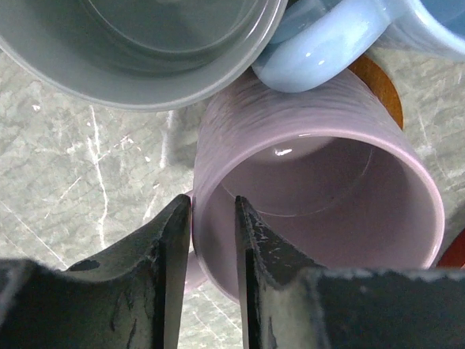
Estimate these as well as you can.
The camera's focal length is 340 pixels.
Is the pale lilac cup @ (307, 151) beyond where the jaws end up after a 9 cm advance along their pointing direction? Answer: No
Can you tell which is nearer the fingertips, the grey-green cup @ (139, 38) or the light blue mug? Answer: The grey-green cup is nearest.
How much more must the gripper move forward for its fingers to be level with the coaster @ (365, 68)? Answer: 7.0 cm from the fingertips.
The coaster @ (365, 68), left of the hand or right of it? Answer: Right, no doubt.
Does the pale lilac cup @ (307, 151) lie left or right of the jaws? Answer: Confirmed: right.
